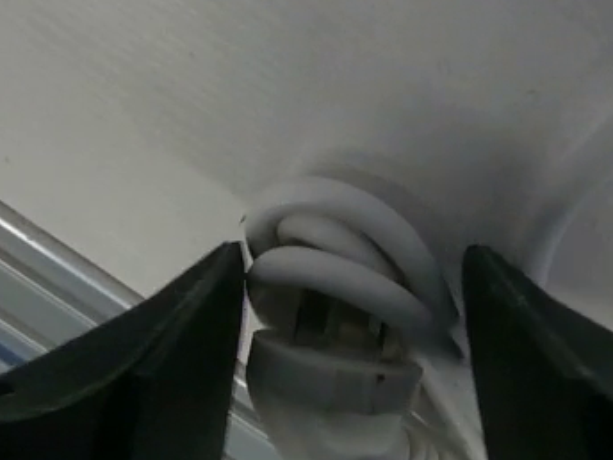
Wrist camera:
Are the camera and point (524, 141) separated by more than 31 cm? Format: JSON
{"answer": false}
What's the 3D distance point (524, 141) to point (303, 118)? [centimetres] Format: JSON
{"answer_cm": 4.5}
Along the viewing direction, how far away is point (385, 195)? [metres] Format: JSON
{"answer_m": 0.149}
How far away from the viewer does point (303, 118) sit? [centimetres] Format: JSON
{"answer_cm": 14.5}
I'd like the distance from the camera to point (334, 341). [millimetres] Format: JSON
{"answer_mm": 146}
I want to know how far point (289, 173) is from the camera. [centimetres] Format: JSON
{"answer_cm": 15.6}
